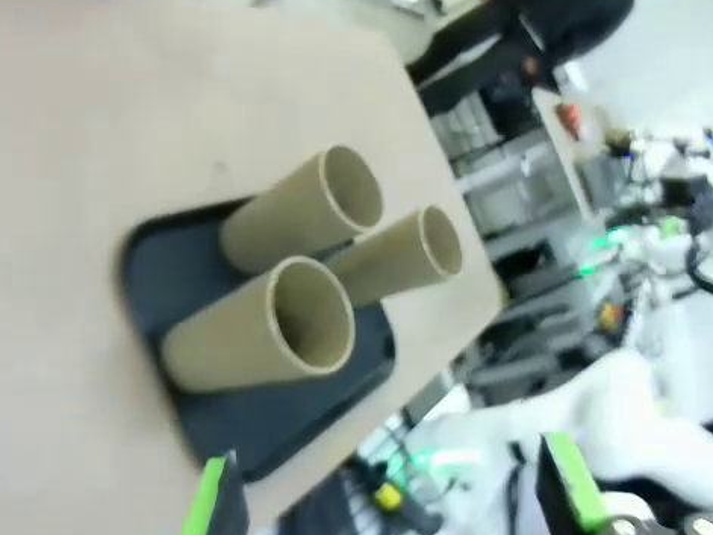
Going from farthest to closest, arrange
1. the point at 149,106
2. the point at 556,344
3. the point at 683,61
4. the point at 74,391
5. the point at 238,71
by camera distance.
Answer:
the point at 683,61 > the point at 556,344 > the point at 238,71 > the point at 149,106 > the point at 74,391

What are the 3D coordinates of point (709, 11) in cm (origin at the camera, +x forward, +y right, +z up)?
(355.4, 292.7, 210.1)

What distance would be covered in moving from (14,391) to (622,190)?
236.9cm

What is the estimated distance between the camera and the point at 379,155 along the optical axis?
86.2 centimetres

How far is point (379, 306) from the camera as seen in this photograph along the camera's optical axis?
0.723 meters

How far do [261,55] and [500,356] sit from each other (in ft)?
8.147

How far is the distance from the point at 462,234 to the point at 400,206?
0.192 metres

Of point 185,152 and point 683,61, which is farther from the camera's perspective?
point 683,61

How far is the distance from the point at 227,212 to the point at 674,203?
574 millimetres

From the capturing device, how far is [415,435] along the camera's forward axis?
942mm

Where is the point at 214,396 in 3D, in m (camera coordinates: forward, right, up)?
(0.490, -0.131, -0.119)

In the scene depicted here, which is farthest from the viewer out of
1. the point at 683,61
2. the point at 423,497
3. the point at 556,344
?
the point at 683,61

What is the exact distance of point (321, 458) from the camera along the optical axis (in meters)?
0.568

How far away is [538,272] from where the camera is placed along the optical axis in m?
2.286

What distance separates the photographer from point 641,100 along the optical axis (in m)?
4.127

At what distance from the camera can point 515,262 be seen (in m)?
2.453

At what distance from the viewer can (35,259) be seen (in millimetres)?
394

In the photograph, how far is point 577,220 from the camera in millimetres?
2270

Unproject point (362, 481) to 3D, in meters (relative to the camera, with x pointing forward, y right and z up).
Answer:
(0.798, 0.009, -0.324)

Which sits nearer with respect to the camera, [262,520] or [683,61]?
[262,520]

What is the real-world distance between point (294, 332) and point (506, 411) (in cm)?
58.7

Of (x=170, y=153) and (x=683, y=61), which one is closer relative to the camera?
(x=170, y=153)

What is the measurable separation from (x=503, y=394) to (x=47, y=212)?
2833 millimetres
